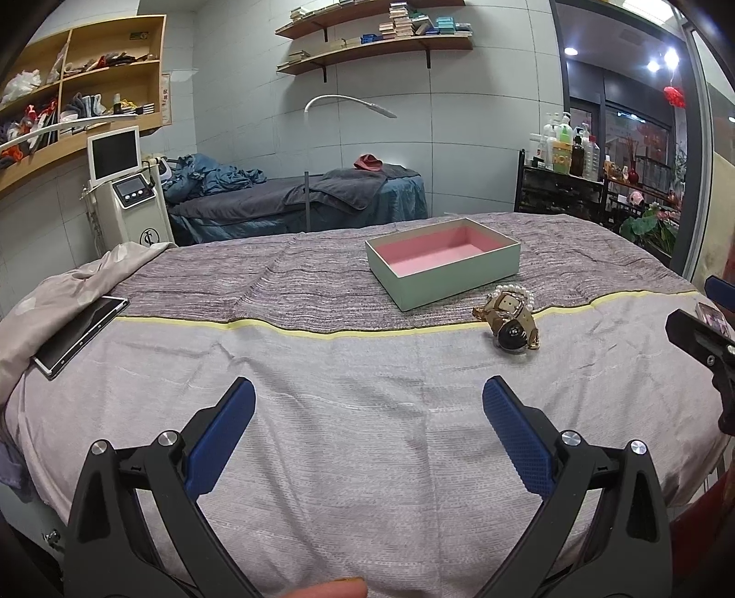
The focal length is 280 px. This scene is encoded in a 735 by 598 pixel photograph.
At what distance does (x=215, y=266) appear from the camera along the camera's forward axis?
0.528 meters

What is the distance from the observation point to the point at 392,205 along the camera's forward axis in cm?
106.1

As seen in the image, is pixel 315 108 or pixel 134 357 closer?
pixel 134 357

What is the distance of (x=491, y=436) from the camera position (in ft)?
0.590

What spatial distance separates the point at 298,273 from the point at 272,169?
1.830 meters

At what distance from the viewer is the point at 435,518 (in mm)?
137

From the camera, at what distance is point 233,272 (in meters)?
0.493

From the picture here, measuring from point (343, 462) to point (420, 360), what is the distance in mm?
127

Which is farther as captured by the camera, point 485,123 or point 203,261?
point 485,123

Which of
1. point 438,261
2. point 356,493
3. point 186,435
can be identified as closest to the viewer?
point 186,435

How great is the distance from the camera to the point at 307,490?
15.9 centimetres

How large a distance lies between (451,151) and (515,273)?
124.8cm

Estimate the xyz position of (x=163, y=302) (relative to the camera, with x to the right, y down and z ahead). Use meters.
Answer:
(-0.352, 0.010, 0.399)

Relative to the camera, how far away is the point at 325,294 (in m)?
0.409

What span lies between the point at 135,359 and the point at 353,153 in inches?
65.47

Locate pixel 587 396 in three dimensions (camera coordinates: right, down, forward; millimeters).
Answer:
(193, 86, 179)

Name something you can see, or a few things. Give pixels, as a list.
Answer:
- pearl bracelet (530, 296)
- crumpled sheet (69, 285)
- tablet (81, 336)
- screen (124, 189)

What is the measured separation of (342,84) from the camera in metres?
1.386
